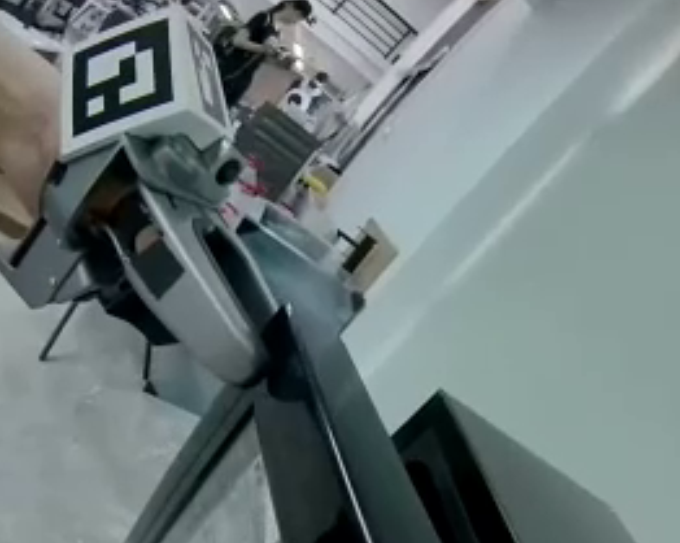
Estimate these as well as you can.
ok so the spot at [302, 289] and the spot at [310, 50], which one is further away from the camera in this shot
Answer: spot at [310, 50]
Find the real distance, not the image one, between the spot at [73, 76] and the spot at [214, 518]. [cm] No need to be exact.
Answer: 23
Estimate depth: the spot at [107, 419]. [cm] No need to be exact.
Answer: 124
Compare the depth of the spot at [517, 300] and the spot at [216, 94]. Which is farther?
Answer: spot at [517, 300]
